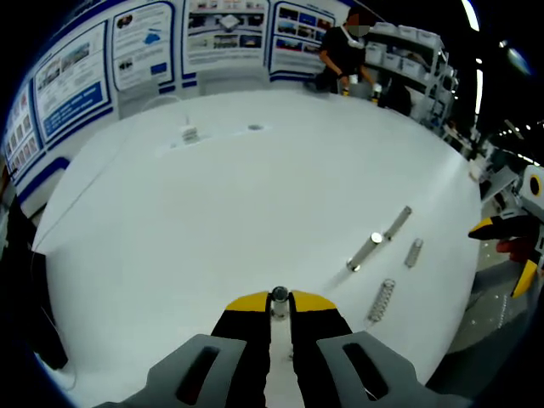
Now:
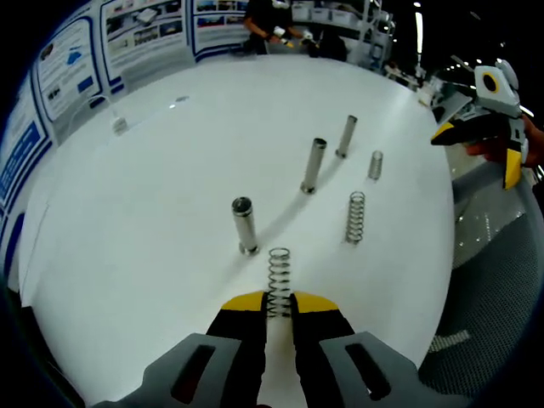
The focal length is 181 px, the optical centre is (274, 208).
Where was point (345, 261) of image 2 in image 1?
hidden
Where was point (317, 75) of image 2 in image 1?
[383, 132]
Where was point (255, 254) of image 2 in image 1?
hidden
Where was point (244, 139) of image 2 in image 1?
[309, 198]
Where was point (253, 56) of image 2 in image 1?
[326, 94]
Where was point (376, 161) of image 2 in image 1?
[415, 248]
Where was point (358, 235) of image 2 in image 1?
[378, 317]
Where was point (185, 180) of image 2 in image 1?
[249, 224]
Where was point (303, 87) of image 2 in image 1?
[369, 147]
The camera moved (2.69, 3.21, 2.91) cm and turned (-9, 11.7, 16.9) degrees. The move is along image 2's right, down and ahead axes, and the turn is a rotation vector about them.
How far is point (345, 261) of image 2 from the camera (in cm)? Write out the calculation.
In image 1: hidden, so can't triangulate
Estimated depth ≈ 13.8 cm
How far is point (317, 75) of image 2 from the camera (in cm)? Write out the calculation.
In image 1: (383, 132)
Lens distortion: too large to triangulate
Estimated depth ≈ 54.0 cm
